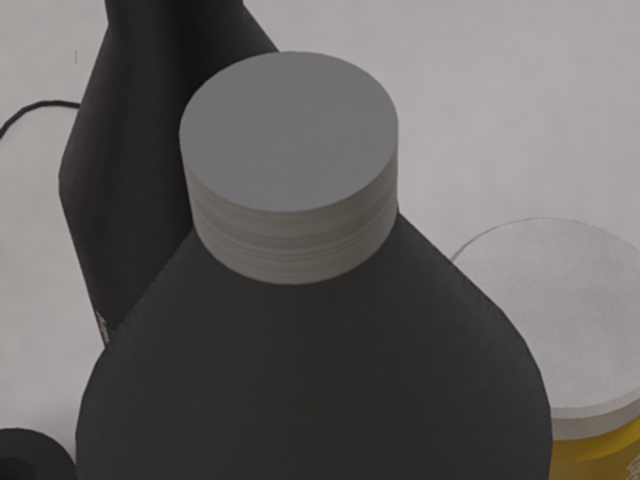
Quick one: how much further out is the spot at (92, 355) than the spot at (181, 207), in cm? The spot at (92, 355) sits 22.0 centimeters further back.
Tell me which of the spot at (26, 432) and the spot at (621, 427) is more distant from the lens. The more distant is the spot at (26, 432).
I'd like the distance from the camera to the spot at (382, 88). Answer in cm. 17.8 centimeters, roughly.
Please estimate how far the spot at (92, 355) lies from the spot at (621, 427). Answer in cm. Roughly 25.4 centimeters in a straight line.
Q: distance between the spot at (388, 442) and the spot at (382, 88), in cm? approx 5.5 centimeters
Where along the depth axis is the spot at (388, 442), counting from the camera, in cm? It's about 19.6 centimeters away.
